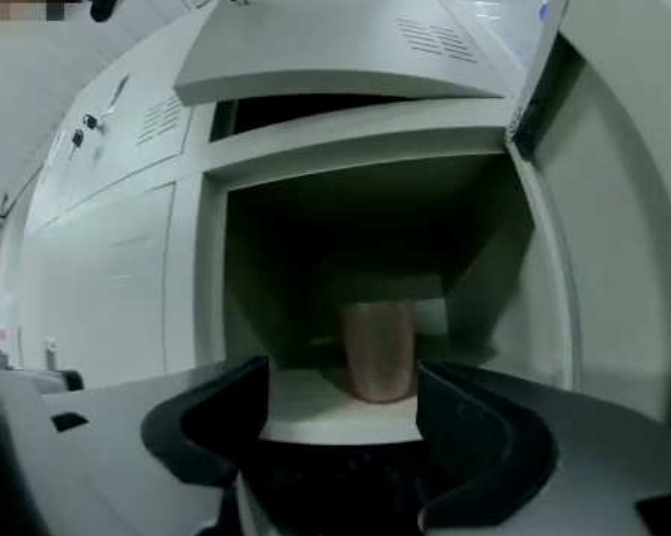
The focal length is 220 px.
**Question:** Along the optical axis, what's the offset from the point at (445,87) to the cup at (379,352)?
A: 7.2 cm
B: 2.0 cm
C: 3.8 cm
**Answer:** A

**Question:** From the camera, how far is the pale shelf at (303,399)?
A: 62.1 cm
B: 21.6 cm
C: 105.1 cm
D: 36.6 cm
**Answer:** B

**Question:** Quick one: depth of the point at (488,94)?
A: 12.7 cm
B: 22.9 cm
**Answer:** A

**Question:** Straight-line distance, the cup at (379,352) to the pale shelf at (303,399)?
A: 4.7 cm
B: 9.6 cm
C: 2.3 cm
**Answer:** B

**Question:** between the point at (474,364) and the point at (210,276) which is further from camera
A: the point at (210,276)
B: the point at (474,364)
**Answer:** B

